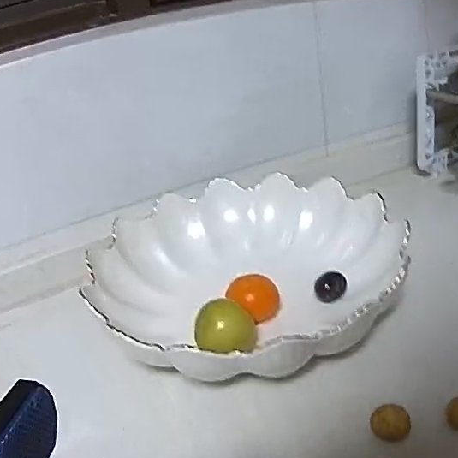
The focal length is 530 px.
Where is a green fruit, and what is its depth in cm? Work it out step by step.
Position in the image: (224, 327)
Opposite edges: (194, 325), (255, 325)
Apparent size = 255 - 194 = 61 px
Actual size ≈ 4.6 cm
Distance from the camera = focal length * actual size / apparent size = 530 * 4.6 / 61 = 40.0 cm
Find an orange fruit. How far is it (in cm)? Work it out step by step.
Position in the image: (253, 293)
Opposite edges: (235, 278), (277, 312)
Apparent size = sqrt((277 - 235)^2 + (312 - 278)^2) = 54 px
Actual size ≈ 4.5 cm
Distance from the camera = focal length * actual size / apparent size = 530 * 4.5 / 54 = 44.2 cm
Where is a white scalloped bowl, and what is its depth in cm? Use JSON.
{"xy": [163, 265], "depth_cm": 52.0}
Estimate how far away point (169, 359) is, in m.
0.354
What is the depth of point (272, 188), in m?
0.563
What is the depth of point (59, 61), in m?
0.468
